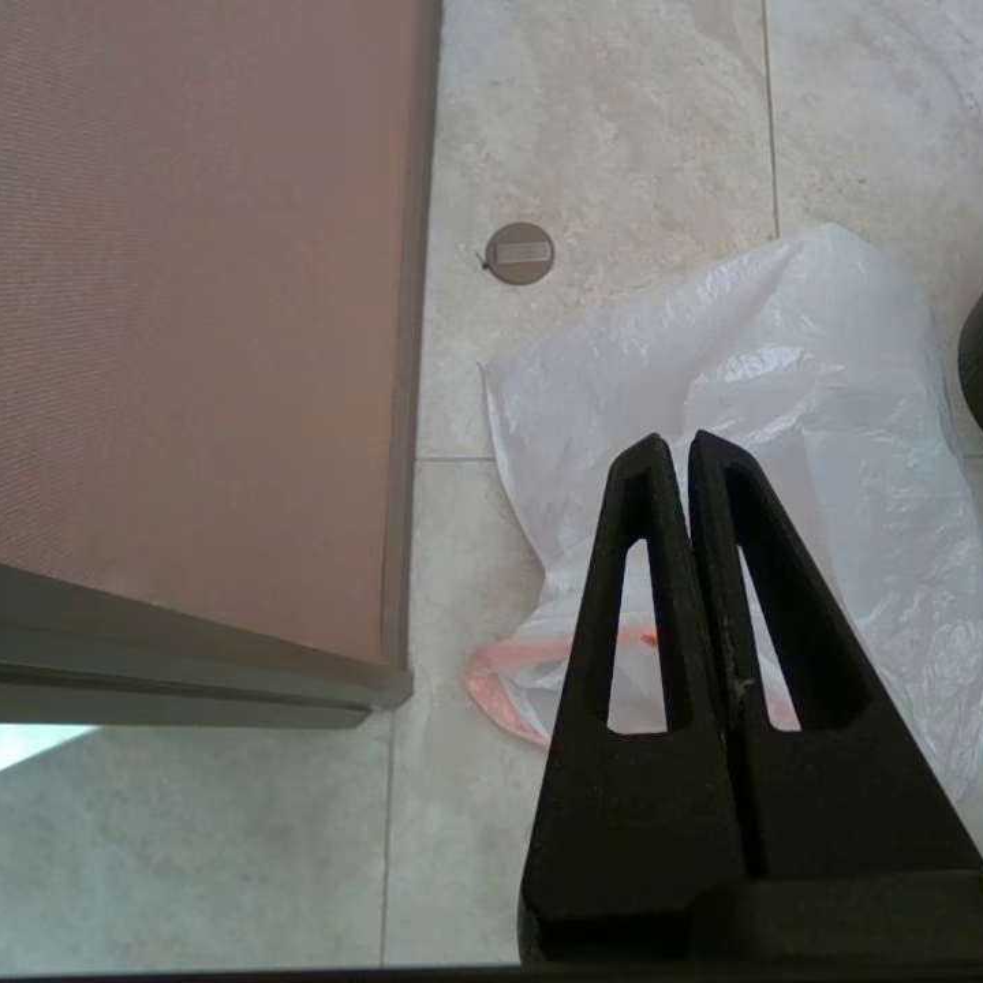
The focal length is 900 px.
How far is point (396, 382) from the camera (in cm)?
67.3
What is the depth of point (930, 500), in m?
0.579
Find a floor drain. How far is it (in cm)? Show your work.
Pixel: (519, 250)
Edges: (486, 253), (553, 253)
Apparent span = 553 - 486 = 67 px
True span: about 5.8 cm
Depth = focal length * true span / apparent span = 900 * 5.8 / 67 = 77.9 cm
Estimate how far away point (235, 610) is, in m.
0.389
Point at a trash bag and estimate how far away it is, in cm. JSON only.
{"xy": [767, 352], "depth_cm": 58.5}
